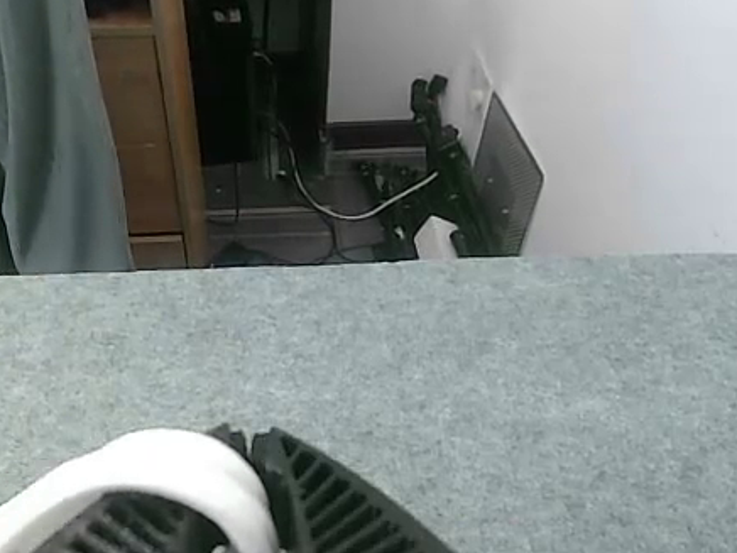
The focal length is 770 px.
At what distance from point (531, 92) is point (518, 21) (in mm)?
120

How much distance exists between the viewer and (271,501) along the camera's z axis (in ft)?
0.396

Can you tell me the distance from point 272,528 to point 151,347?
407 millimetres

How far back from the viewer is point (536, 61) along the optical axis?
3.852 ft

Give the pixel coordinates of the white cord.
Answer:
(169, 486)

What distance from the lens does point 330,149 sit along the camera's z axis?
67.73 inches

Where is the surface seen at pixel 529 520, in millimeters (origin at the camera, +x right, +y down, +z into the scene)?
(89, 136, 432)

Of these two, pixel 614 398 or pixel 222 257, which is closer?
pixel 614 398

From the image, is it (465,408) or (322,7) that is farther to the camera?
(322,7)

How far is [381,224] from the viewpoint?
1.566 metres

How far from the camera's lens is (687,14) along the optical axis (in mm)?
811

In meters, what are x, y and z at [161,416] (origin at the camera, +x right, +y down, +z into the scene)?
(-0.129, 0.088, 0.465)

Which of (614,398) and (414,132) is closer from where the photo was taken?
(614,398)

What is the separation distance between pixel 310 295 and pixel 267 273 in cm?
3.8

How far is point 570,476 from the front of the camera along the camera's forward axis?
0.453 meters

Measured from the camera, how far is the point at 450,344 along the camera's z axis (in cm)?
51.8

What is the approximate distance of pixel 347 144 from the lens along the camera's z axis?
1.724m

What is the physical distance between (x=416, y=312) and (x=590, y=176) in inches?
22.93
